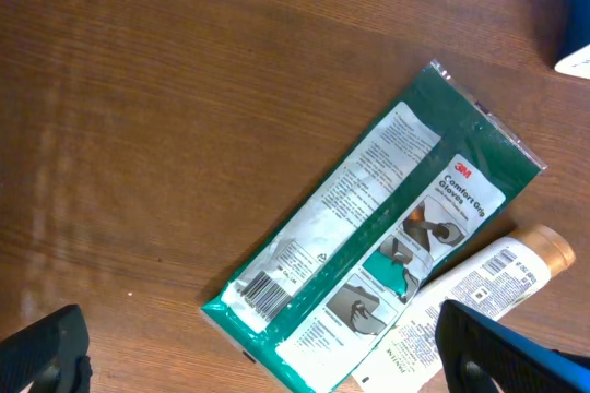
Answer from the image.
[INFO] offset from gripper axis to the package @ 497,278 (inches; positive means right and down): [8, 5]
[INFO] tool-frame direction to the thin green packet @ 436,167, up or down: down
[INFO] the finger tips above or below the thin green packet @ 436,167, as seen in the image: below
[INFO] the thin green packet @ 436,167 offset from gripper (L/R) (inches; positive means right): 6
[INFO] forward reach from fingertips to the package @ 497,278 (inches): 7
